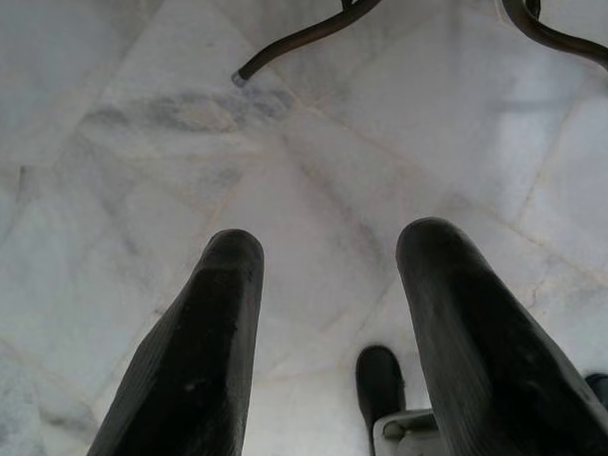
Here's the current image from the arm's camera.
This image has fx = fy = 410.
How much distance lies between the surface at (437, 55) and the surface at (584, 109), point to point?
0.244 m
What depth does the camera see the surface at (26, 175) at?
0.751 m
Quick check: how far is the surface at (129, 156) from the surface at (272, 173)?
0.262 m
